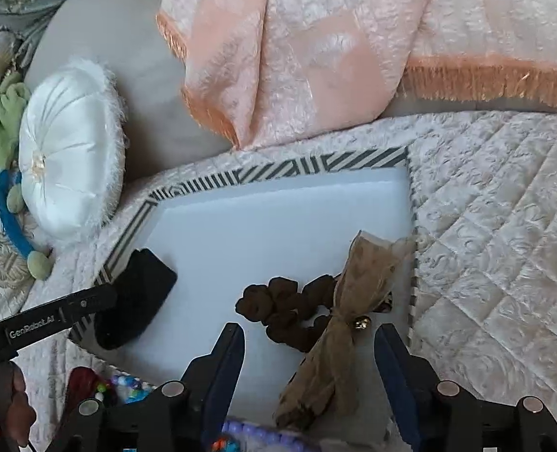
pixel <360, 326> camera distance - 16 centimetres
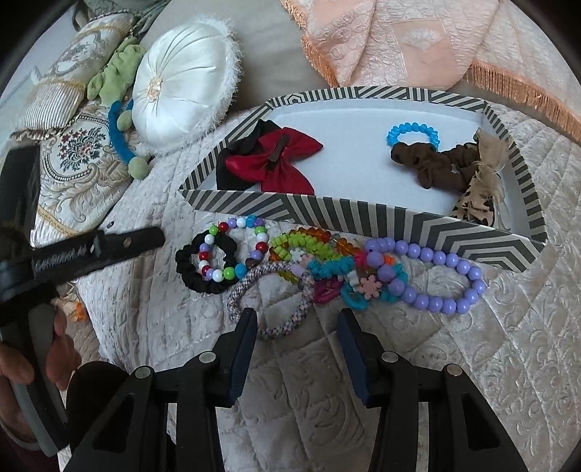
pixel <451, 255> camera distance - 11 centimetres
